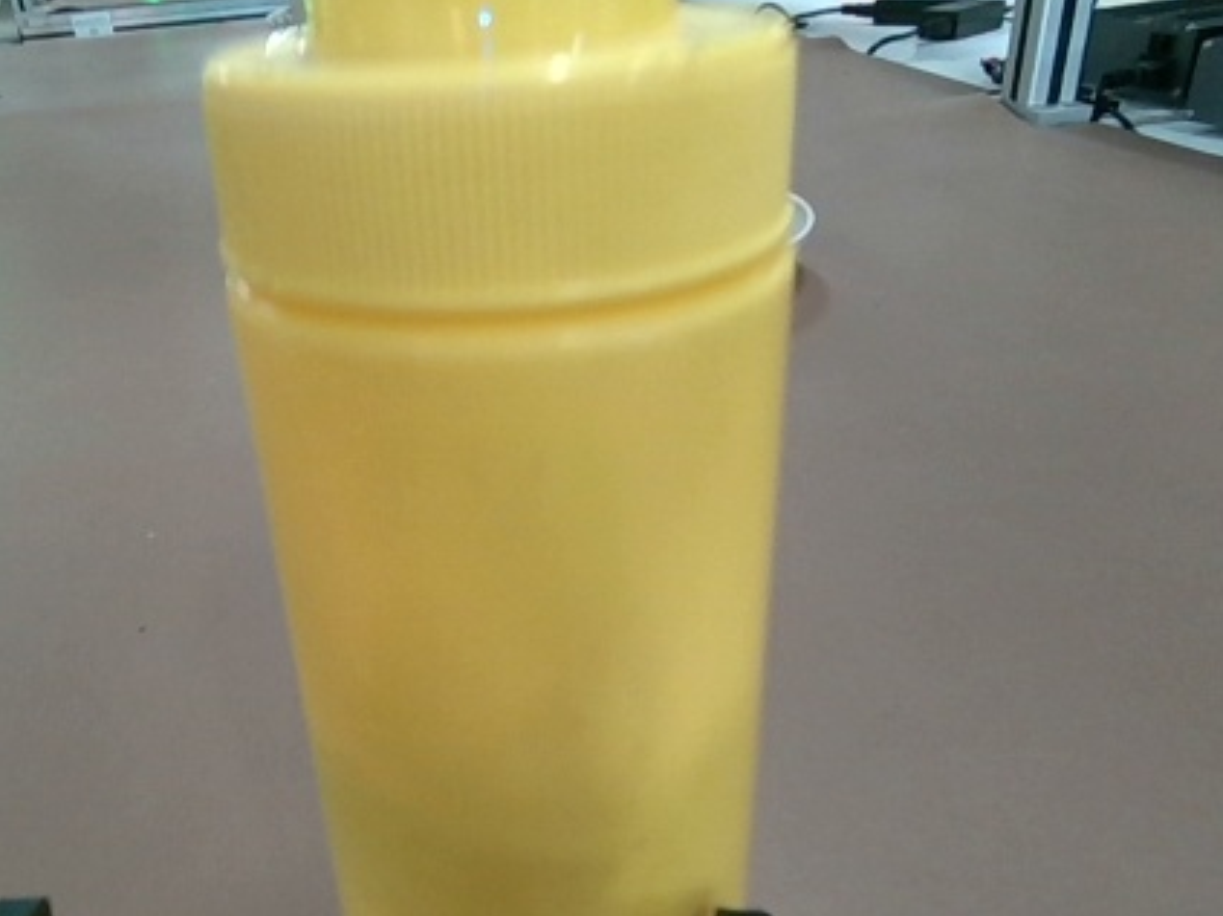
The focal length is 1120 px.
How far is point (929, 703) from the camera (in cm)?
26.3
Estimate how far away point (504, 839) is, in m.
0.126
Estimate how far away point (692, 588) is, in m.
0.114
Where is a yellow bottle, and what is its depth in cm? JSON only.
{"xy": [501, 183], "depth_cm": 9.1}
